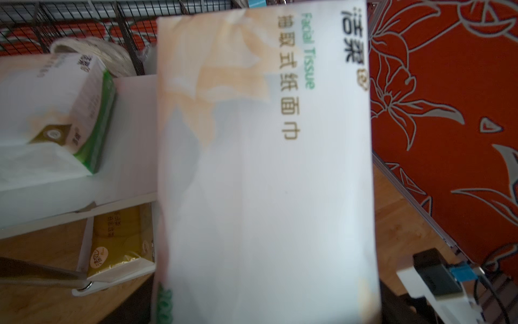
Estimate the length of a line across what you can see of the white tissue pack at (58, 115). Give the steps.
True size ≈ 12.8 cm
Edge pixels: (58, 54), (58, 180)
Size in the image = 180 − 54 = 126 px
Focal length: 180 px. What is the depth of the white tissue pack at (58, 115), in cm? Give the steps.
Depth = focal length × true size ÷ size in the image = 180 × 12.8 ÷ 126 = 18.3 cm
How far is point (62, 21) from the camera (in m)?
0.316
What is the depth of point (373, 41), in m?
0.640
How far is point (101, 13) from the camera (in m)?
0.327
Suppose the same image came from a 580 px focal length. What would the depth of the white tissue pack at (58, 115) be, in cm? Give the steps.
Depth = focal length × true size ÷ size in the image = 580 × 12.8 ÷ 126 = 58.9 cm
